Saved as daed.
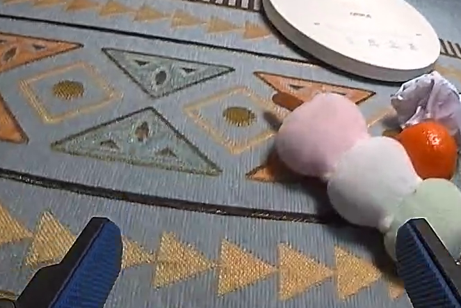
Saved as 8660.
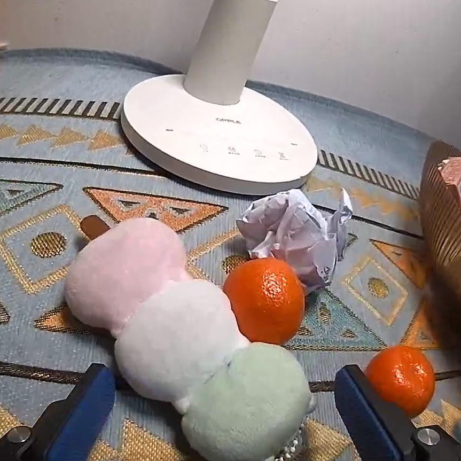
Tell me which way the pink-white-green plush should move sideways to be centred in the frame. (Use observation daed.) left
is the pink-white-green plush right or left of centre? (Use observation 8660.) left
